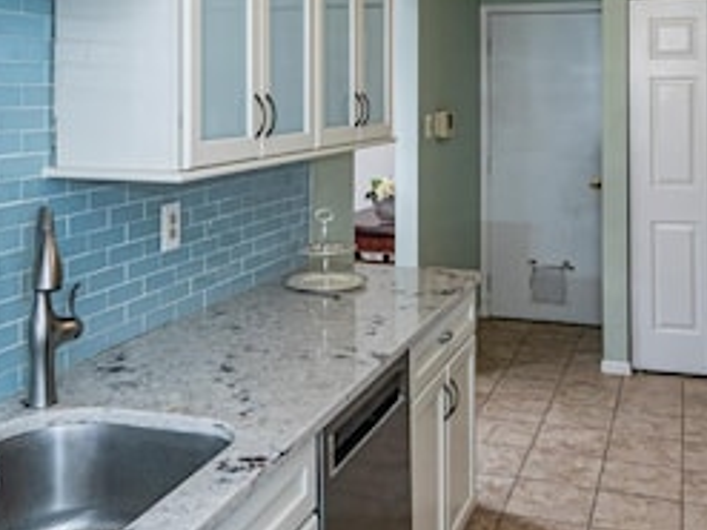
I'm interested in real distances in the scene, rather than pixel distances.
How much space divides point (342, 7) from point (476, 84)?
325 cm

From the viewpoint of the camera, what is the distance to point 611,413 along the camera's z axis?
4262 millimetres

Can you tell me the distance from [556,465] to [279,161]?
203 centimetres

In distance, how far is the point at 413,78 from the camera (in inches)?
189

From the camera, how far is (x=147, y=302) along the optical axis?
2.28 m

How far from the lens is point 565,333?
5.71 meters

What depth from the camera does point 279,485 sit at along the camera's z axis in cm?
159

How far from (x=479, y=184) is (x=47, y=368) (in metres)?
4.41

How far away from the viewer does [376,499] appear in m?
2.04

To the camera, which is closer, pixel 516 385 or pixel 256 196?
pixel 256 196

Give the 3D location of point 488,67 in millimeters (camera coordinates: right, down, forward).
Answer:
(881, -1291, 5768)

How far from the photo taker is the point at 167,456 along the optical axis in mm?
1705

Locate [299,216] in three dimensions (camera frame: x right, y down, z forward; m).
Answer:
(-0.18, -0.17, 3.09)

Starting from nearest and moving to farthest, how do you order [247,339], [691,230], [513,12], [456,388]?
[247,339] < [456,388] < [691,230] < [513,12]

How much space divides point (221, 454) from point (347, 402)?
0.35 metres

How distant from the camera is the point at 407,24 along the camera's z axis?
472cm

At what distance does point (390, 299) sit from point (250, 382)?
31.9 inches

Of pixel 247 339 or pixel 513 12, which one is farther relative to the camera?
pixel 513 12

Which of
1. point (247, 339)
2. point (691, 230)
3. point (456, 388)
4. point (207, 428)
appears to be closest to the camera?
point (207, 428)

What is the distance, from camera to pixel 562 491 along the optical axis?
3434mm

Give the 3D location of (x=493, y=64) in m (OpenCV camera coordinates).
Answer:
(0.92, -1.31, 5.75)

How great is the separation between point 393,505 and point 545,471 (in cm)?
163
